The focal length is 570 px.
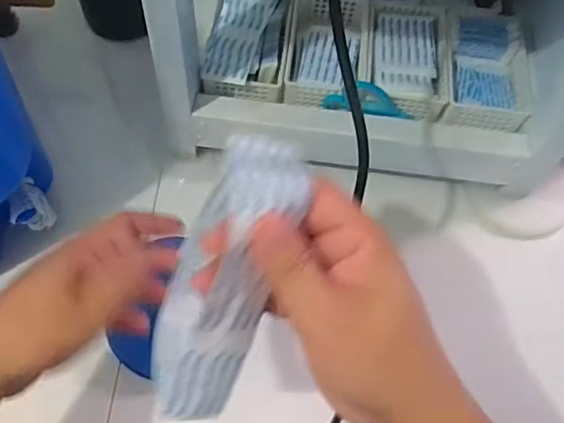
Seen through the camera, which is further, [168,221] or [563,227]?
[563,227]

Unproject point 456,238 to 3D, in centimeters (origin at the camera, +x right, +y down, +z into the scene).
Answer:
(16.9, 2.6, 55.9)

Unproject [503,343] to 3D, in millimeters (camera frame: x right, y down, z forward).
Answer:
(202, 120, 531)

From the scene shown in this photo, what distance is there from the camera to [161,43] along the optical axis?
1.373 feet

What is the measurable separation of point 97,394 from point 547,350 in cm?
39.2

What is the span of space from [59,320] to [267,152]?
155 millimetres

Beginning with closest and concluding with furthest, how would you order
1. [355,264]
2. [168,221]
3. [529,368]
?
[355,264] < [168,221] < [529,368]

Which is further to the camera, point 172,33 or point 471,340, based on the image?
point 471,340

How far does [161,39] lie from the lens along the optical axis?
415mm

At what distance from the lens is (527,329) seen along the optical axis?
0.522 m

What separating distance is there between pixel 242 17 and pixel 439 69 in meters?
0.193

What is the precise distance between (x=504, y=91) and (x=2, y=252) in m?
0.490

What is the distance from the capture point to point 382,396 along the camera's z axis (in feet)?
0.882

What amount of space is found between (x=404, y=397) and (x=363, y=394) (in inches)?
0.74

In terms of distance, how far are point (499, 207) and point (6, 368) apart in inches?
17.76

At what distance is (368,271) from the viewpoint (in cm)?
27.2

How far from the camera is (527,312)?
52.7cm

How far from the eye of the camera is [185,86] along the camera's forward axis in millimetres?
460

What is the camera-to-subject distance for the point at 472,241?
55.2 centimetres

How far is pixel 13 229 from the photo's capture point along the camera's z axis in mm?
505

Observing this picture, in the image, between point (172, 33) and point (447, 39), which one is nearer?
point (172, 33)

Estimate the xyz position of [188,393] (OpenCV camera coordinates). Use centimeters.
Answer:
(-5.3, 10.1, 31.9)

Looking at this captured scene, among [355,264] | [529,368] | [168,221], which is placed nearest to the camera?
[355,264]
